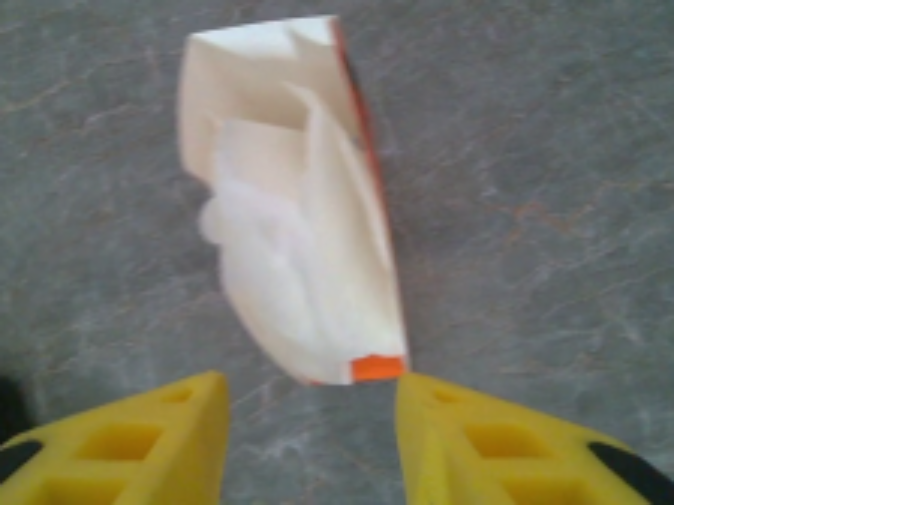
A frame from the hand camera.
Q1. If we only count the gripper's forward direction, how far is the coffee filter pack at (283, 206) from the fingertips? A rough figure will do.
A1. Along the gripper's pointing direction, the coffee filter pack at (283, 206) lies ahead of the fingertips by 71 millimetres.

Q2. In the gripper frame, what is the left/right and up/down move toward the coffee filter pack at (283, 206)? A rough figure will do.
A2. Aligning the claw with the coffee filter pack at (283, 206) in the end effector's frame takes 10 millimetres to the left and 12 millimetres up.

